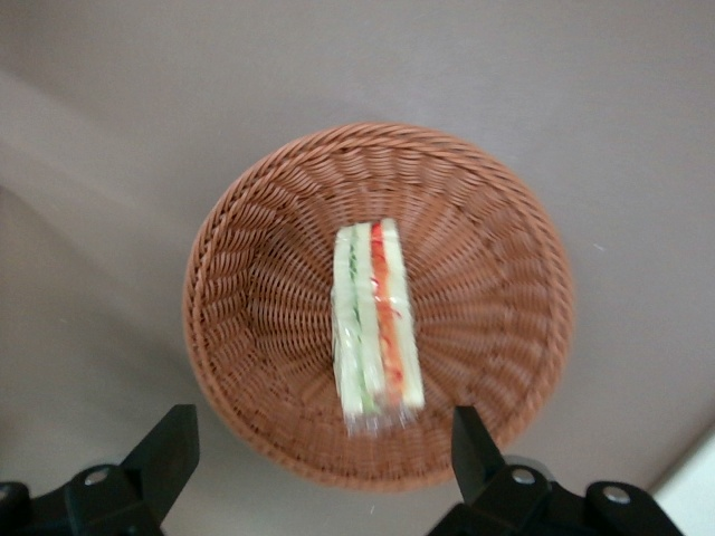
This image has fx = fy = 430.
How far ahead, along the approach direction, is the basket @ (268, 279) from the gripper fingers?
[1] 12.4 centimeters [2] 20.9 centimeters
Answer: 2
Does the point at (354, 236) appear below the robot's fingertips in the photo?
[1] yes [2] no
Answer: 2
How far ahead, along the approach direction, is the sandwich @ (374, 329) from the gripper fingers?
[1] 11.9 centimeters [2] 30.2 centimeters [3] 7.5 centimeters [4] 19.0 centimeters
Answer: 1
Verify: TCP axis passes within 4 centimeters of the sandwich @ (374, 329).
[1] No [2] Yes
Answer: 2
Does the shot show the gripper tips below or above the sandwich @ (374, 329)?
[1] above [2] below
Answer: 2
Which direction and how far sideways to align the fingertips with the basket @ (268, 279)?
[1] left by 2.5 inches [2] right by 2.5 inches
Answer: 1
